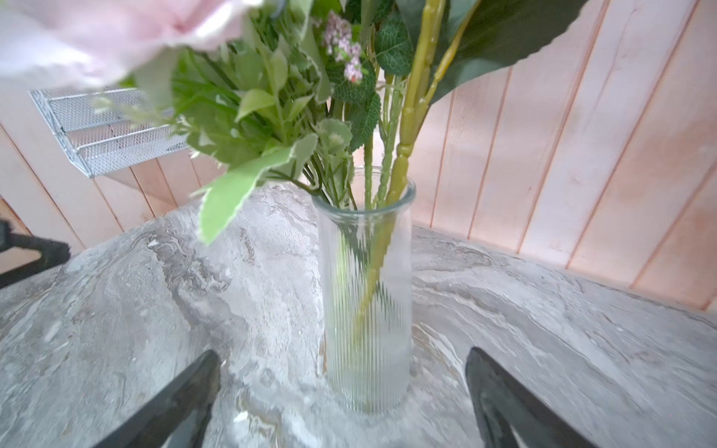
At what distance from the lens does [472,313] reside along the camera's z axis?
0.31m

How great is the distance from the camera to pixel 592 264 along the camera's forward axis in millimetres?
368

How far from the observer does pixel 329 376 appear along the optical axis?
260 mm

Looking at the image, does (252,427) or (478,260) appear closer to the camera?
(252,427)

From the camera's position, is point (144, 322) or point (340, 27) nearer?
point (340, 27)

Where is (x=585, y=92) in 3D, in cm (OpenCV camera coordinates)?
(29.9, -14.5, 30.4)

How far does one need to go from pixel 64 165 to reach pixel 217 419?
554 mm

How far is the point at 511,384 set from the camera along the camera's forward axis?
0.07m

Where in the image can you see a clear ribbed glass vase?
(366, 302)

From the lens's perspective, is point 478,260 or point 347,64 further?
point 478,260

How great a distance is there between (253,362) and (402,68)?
299 millimetres

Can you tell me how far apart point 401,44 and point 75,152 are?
53.5cm

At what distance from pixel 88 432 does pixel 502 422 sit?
0.35 m

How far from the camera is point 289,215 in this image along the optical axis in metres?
0.53

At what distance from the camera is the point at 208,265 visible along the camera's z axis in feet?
1.38

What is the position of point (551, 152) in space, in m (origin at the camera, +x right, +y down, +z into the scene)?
(0.292, -0.087, 0.344)

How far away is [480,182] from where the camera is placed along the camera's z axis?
41.3 cm

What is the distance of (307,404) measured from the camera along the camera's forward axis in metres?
0.24
